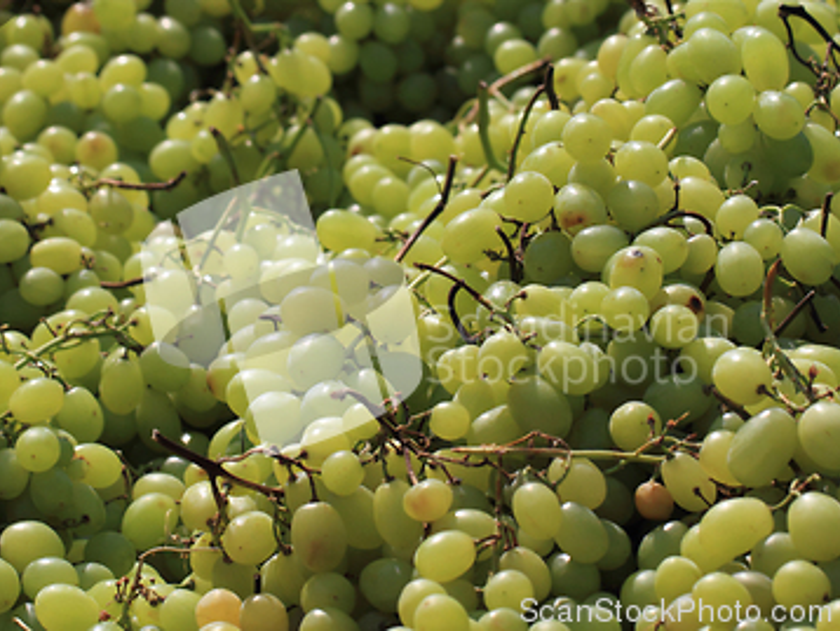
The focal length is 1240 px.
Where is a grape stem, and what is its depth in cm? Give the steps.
Position in the image: (561, 453)
Opposite edges: (451, 449), (662, 458)
Size in pixels = √((662 - 451)² + (458 - 449)²) = 211 px
Physical size ≈ 6.2 cm
Depth = focal length × physical size / size in pixels = 1240 × 6.2 / 211 = 36.4 cm
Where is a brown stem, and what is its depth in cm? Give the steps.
Position in the image: (214, 467)
Opposite edges: (153, 437), (282, 496)
Size in pixels = √((282 - 153)² + (496 - 437)²) = 142 px
Physical size ≈ 4.0 cm
Depth = focal length × physical size / size in pixels = 1240 × 4.0 / 142 = 34.9 cm
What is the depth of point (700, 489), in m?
0.35
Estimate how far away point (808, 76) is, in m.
0.45
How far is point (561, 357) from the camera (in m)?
0.36
